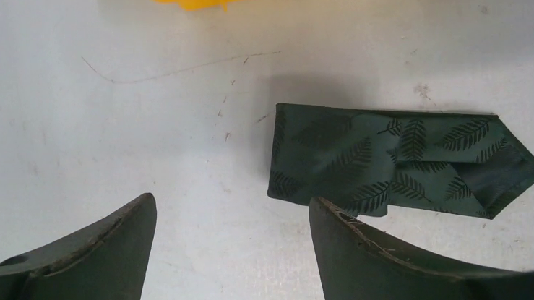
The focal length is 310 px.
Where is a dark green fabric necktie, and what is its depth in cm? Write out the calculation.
Location: (444, 163)
Opposite edges: (402, 206), (407, 111)
Apparent size = √((407 - 402)² + (206 - 111)²) = 95 px
Real size ≈ 7.2 cm
Depth = focal length · real size / apparent size = 310 · 7.2 / 95 = 23.5 cm
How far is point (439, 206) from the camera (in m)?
0.23
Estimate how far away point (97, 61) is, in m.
0.26
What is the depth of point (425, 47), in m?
0.23
